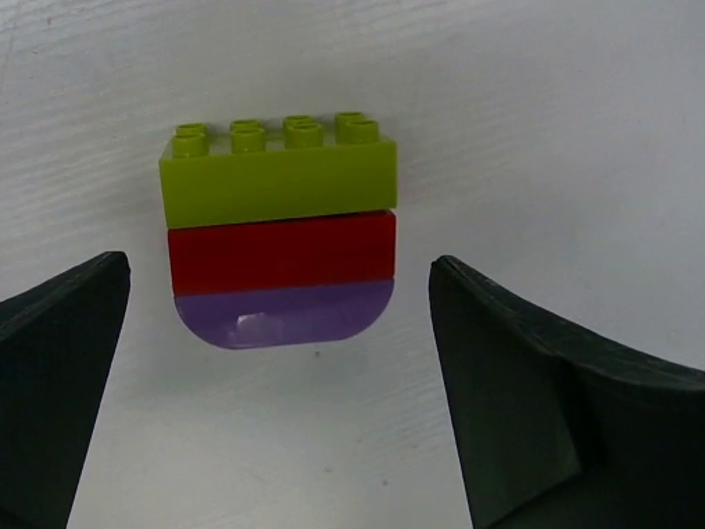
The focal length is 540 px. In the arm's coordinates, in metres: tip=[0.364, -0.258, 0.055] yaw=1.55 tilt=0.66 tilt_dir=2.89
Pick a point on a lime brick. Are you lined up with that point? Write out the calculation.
Lime brick: pixel (297, 167)
Where the gripper would land if lowered vertically: (273, 265)
Error right in the picture ≈ 0.006 m
Error up in the picture ≈ 0.027 m
Picture right, in the arm's axes = (cos(yaw), sin(yaw)) = (cos(1.55), sin(1.55)) = (0.021, 1.000)
Picture up, in the arm's axes = (-sin(yaw), cos(yaw)) = (-1.000, 0.021)
Move = error right × picture right + error up × picture up = 0.006 × (0.021, 1.000) + 0.027 × (-1.000, 0.021) = (-0.027, 0.007) m
Target = tip + move = (0.364, -0.258) + (-0.027, 0.007) = (0.337, -0.251) m
Distance to move = √((-0.027)² + 0.007²) = 0.028 m
Lined up (within 0.02 m)? 0.028 ≥ 0.02, so no
